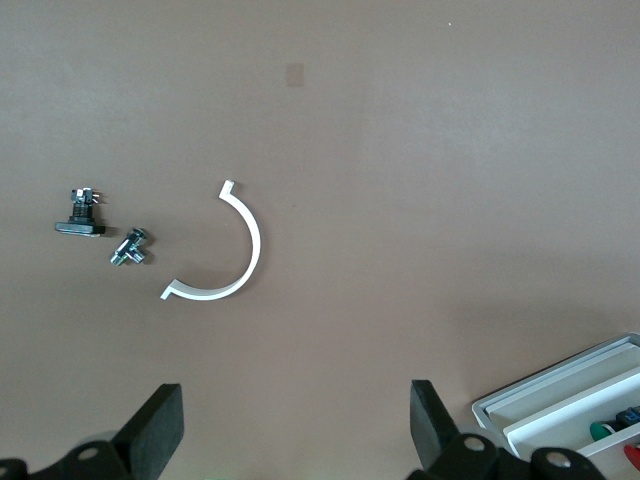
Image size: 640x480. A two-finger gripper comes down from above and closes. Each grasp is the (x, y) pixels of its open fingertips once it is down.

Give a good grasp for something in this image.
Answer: [[52, 217], [115, 226]]

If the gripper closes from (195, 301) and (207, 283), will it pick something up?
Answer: Yes

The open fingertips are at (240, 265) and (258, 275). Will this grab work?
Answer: Yes

